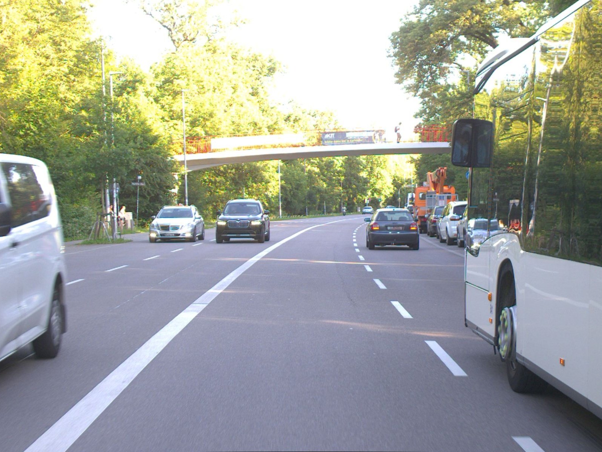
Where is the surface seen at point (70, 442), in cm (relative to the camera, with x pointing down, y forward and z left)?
(137, 826, 147)

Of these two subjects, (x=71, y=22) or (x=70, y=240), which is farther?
(x=71, y=22)

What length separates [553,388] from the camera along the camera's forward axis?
915 cm

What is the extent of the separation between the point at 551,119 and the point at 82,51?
63.0 metres

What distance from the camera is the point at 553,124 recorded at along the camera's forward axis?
29.6ft

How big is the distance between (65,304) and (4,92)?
135ft

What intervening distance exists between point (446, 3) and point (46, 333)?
65.2m

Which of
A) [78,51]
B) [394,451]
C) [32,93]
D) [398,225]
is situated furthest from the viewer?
[78,51]

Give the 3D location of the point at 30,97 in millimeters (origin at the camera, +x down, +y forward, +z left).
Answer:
(-5024, 50823, 10653)

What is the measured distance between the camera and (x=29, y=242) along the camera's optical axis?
11.0 metres

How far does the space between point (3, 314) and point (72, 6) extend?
218 feet

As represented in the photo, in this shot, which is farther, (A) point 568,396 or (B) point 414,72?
(B) point 414,72

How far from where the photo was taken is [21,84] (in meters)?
50.4

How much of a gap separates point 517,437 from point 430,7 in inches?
2666

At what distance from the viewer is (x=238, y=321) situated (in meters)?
16.7

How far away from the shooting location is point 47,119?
5842 cm

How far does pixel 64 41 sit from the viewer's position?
7205cm

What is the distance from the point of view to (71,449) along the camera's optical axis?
8.05m

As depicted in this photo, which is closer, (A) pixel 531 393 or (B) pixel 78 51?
(A) pixel 531 393

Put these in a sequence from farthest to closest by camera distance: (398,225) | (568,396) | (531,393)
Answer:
(398,225)
(531,393)
(568,396)

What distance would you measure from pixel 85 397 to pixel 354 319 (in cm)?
735

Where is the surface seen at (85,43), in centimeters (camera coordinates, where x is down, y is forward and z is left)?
(-1009, 7174, 1197)

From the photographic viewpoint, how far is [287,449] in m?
8.06
